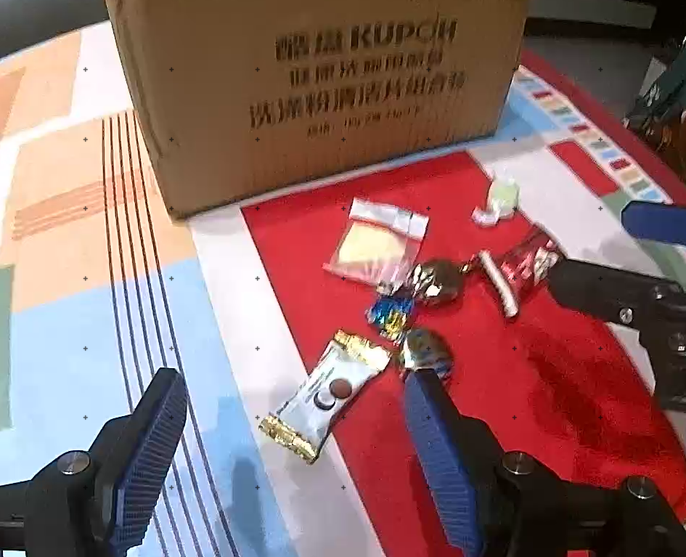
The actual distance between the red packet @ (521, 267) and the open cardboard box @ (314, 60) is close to 14 cm.
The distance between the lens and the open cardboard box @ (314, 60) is 19 cm.
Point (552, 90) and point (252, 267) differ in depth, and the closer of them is point (252, 267).
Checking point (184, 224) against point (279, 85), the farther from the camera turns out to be point (184, 224).
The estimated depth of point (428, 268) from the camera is 20 cm.
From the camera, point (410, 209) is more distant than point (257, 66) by 7 cm.
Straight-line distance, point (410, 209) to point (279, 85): 10 cm.
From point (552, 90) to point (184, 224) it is 34 cm.
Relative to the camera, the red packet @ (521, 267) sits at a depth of 21 cm.
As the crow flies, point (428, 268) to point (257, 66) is 12 cm.
